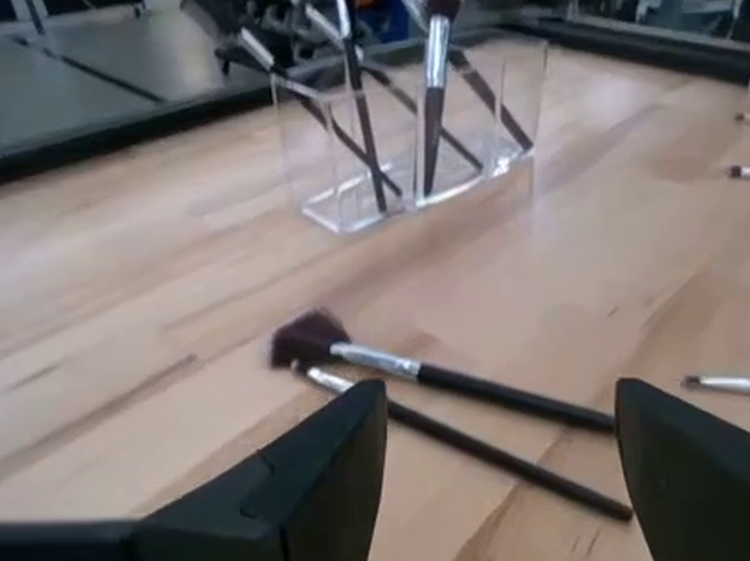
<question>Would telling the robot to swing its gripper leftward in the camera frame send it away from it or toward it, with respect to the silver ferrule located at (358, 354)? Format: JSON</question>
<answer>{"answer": "toward it"}</answer>
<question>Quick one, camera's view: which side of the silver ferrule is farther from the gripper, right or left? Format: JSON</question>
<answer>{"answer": "left"}</answer>
